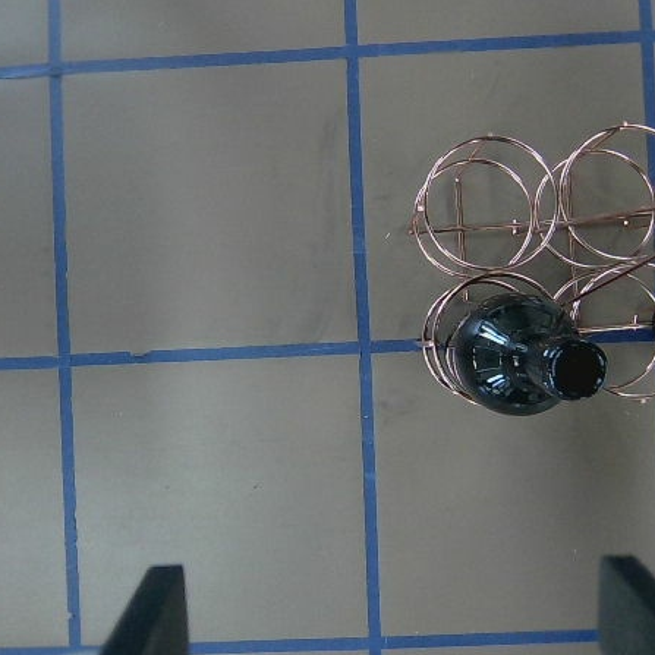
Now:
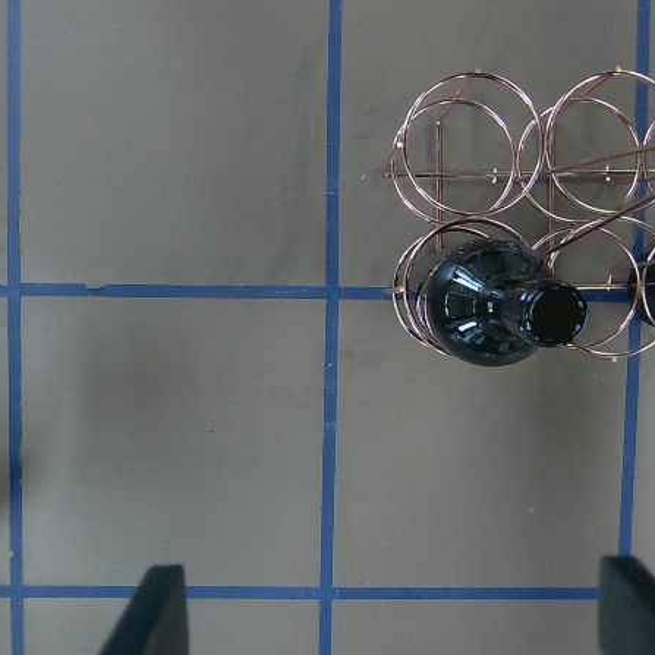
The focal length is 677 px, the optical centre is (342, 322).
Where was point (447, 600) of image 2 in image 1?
[496, 646]
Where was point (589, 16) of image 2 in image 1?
[595, 70]
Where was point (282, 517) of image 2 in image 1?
[327, 569]
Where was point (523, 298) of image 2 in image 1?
[546, 354]
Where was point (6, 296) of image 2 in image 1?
[57, 368]
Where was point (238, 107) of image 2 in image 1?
[266, 178]
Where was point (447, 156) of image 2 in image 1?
[467, 210]
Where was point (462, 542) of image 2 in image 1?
[506, 587]
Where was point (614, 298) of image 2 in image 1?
[640, 337]
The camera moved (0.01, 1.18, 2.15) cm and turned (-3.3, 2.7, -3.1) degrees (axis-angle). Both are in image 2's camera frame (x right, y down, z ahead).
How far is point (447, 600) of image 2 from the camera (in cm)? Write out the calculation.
Match in image 1: (496, 646)
Lens distortion: small
With the camera's turn undone = (496, 646) rotated by (3.3, -2.7, 3.1) degrees = (443, 603)
Disparity in x = 443 − 447 = -4 px, too small to triangulate
Depth by eye ≈ 54.4 cm
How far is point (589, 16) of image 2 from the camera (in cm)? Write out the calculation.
Match in image 1: (595, 70)
Lens distortion: small
With the camera's turn undone = (595, 70) rotated by (3.3, -2.7, 3.1) degrees = (579, 43)
Disparity in y = 43 − 16 = 27 px
Pixels from centre = 43 − 322 = -279 px
Depth = (focal length × move down − pixels from centre × move ahead) ÷ disparity = (677 × 1.18 − (-279) × 2.15) ÷ 27 = (798.86 − (-599.85)) ÷ 27 = 1398.71 ÷ 27 = 51.8 cm
